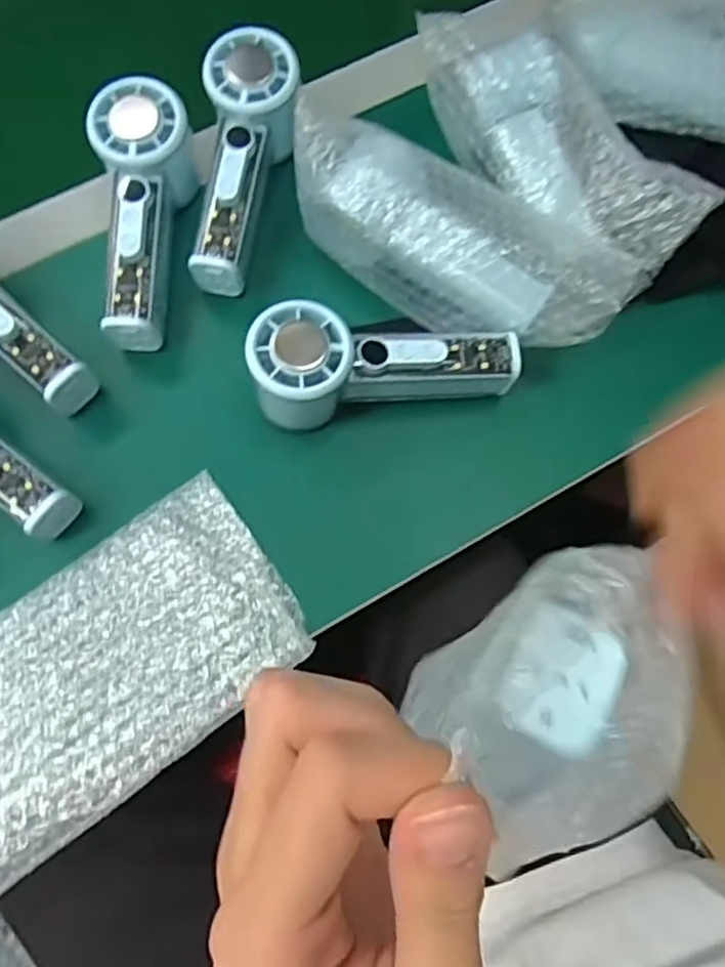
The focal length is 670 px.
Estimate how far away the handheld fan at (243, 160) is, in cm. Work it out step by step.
Endpoints: (253, 27), (235, 298)
Physical size ≈ 17.3 cm
Size in the image = √((253 - 235)² + (298 - 27)²) = 272 px
Distance from the camera = focal length · physical size / size in the image = 670 · 17.3 / 272 = 42.6 cm
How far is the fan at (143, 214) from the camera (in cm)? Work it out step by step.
Endpoints: (136, 75), (157, 351)
Physical size ≈ 17.2 cm
Size in the image = √((157 - 136)² + (351 - 75)²) = 277 px
Distance from the camera = focal length · physical size / size in the image = 670 · 17.2 / 277 = 41.6 cm
